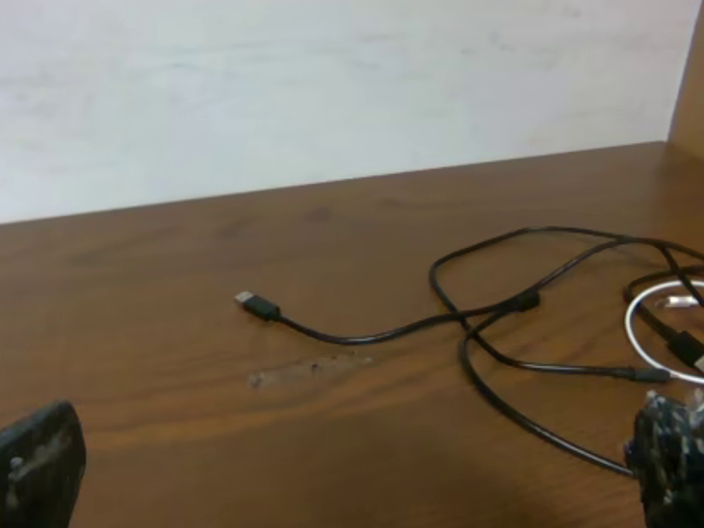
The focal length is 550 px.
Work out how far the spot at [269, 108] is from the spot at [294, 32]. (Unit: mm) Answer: Approx. 78 mm.
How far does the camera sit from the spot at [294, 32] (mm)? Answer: Approx. 534 mm.
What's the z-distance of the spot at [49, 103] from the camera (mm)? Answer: Approx. 515 mm.
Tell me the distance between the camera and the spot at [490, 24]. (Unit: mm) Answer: Approx. 595 mm.
